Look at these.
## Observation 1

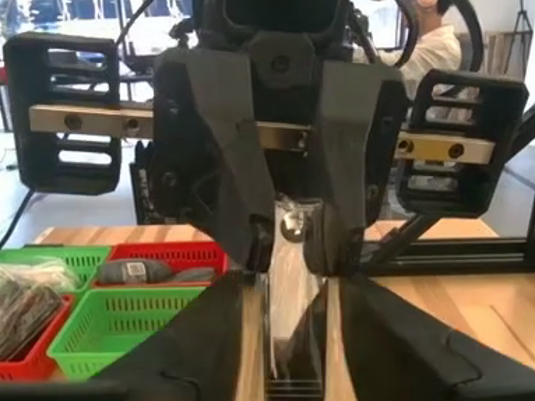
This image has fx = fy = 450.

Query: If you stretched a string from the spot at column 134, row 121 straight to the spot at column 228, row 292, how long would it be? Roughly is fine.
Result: Just about 93 mm.
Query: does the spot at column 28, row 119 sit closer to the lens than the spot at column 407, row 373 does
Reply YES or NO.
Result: NO
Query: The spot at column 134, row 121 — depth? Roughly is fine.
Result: The depth is 160 mm.
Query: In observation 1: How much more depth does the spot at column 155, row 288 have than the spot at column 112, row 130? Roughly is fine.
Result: Depth difference is 332 mm.
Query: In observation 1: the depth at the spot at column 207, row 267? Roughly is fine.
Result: 555 mm, roughly.
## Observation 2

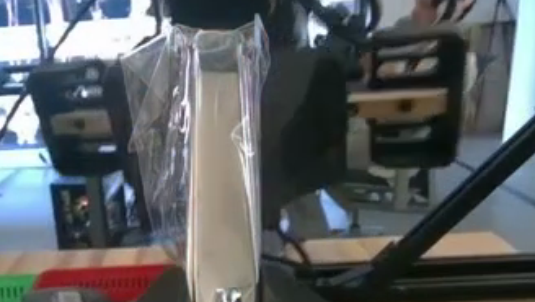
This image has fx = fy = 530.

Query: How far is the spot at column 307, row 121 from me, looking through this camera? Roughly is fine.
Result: It's 201 mm away.
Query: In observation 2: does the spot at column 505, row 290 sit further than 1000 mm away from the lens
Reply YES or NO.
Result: NO
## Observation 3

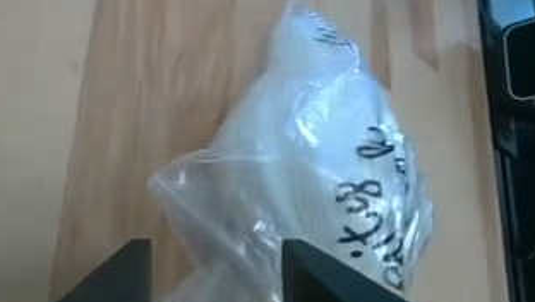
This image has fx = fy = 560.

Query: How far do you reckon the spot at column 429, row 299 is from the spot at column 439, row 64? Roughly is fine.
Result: About 111 mm.
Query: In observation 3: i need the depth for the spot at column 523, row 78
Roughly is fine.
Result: I'd say 300 mm.
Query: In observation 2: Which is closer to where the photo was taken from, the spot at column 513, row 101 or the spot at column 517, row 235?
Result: The spot at column 517, row 235 is closer to the camera.
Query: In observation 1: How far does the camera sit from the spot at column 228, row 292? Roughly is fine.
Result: 89 mm from the camera.
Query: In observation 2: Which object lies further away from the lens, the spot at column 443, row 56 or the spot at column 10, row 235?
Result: The spot at column 10, row 235 is the more distant one.
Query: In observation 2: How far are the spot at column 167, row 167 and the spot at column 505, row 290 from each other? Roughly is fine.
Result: Just about 571 mm.
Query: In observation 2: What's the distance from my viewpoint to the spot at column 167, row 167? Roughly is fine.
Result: The camera is 107 mm from the spot at column 167, row 167.
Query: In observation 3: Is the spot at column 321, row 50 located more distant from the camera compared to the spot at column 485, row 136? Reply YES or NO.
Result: NO
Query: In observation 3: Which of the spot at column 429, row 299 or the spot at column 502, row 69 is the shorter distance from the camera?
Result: The spot at column 429, row 299 is closer.
